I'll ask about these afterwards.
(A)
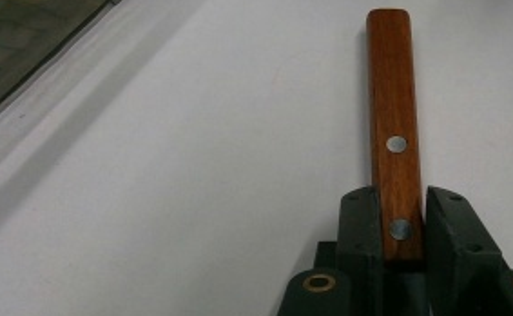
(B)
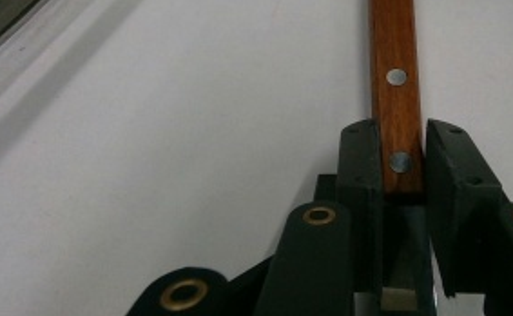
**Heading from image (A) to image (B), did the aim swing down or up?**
down

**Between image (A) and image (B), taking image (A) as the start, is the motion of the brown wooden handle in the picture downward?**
no

